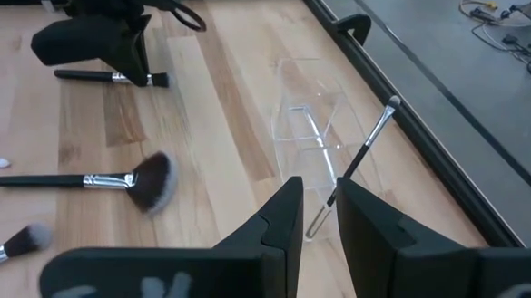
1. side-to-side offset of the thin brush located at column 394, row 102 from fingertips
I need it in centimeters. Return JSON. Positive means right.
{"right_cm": 8.1}
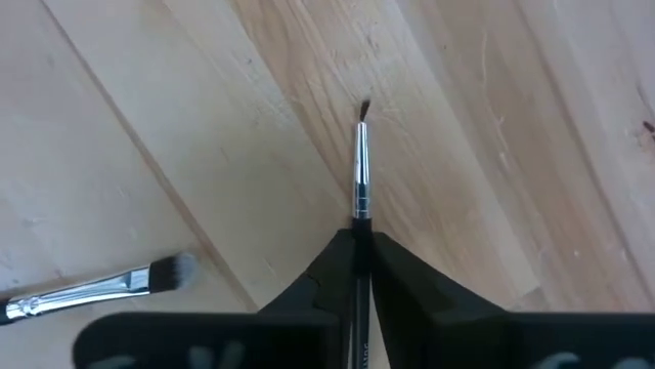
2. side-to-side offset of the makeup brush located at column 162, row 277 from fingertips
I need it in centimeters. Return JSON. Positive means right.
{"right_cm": -5.1}
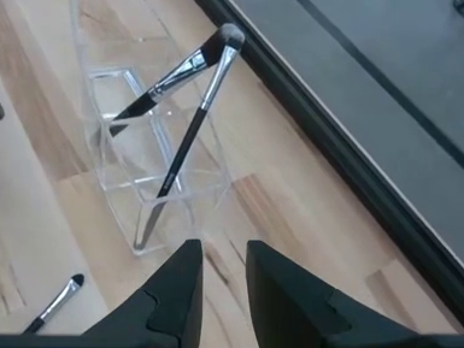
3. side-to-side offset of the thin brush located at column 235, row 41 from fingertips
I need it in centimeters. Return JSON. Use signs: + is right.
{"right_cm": 1.8}
